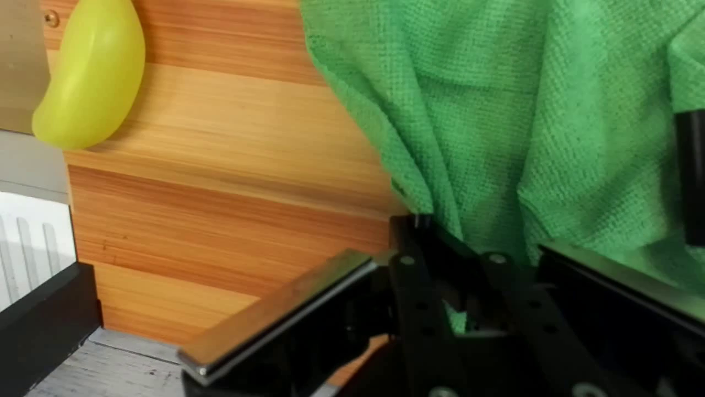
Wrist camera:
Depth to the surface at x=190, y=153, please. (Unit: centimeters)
20.9 cm
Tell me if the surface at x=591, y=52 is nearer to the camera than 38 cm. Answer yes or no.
yes
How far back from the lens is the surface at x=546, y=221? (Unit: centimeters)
16.5 cm
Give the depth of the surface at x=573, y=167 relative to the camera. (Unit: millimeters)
158 mm
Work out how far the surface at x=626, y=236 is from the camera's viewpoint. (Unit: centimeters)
15.9 cm
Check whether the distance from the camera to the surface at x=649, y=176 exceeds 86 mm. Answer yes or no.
yes
